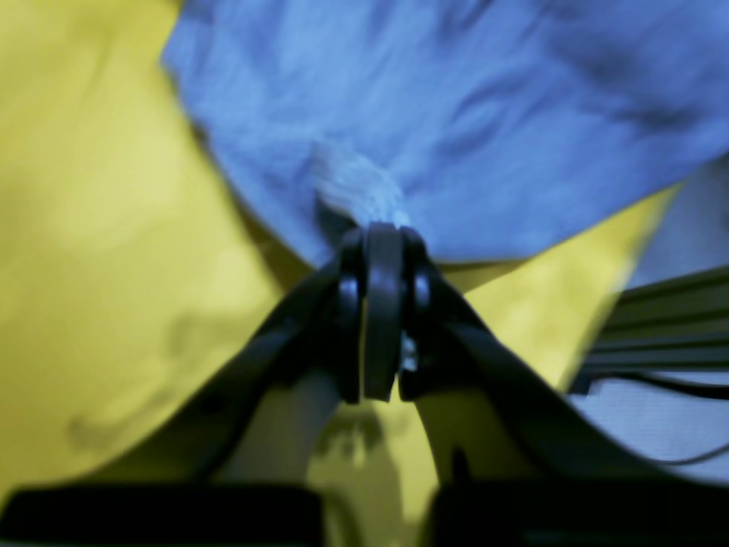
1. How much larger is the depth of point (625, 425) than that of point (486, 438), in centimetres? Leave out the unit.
102.6
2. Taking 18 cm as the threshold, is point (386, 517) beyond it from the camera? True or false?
true
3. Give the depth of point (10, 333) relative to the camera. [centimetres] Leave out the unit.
23.2
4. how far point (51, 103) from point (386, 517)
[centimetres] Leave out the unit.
32.4
